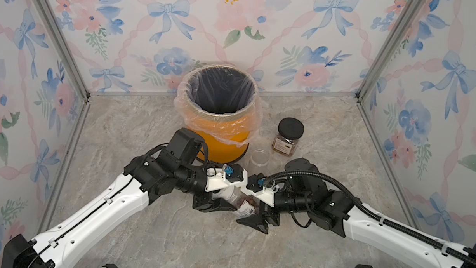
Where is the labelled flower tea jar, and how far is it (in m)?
(290, 128), 0.992 m
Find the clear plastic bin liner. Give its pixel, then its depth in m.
(209, 99), 1.029 m
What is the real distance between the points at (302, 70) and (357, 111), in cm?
27.9
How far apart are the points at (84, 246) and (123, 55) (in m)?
0.82
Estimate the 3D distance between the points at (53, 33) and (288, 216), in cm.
99.1
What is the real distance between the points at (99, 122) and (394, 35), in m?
1.13
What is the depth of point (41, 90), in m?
0.96
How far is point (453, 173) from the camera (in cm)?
81.5
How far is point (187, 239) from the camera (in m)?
0.86
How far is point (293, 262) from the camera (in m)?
0.82
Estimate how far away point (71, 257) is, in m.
0.42
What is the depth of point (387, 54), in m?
1.07
